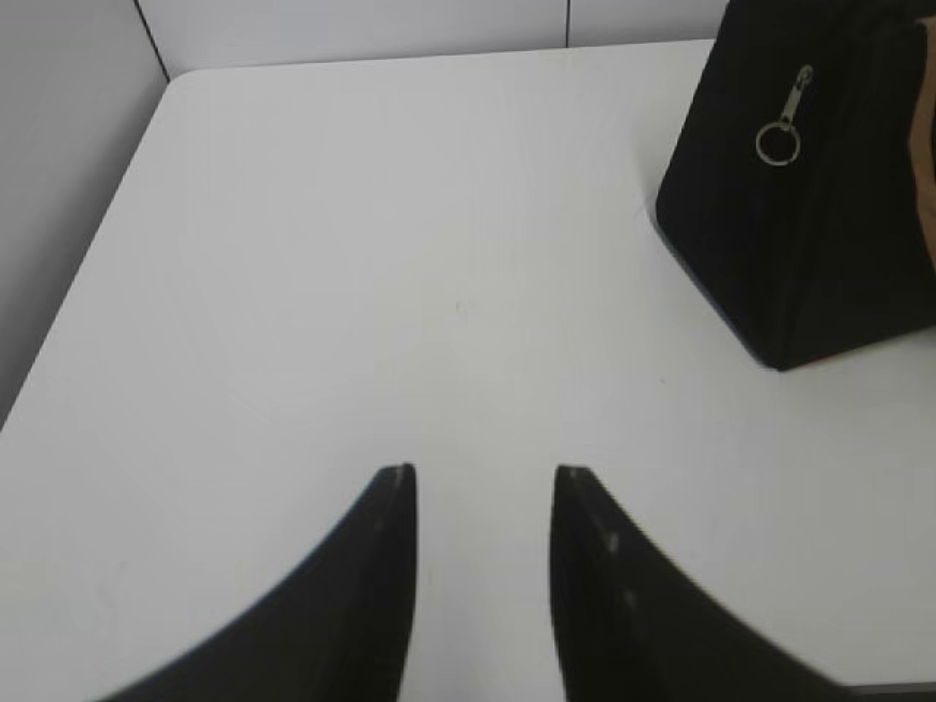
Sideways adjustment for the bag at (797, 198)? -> Looks like 17 cm to the right.
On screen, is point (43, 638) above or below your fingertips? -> Point (43, 638) appears below the fingertips in the image.
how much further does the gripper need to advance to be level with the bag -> Approximately 28 cm.
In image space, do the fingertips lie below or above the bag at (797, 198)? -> In the camera image, the fingertips are below the bag at (797, 198).
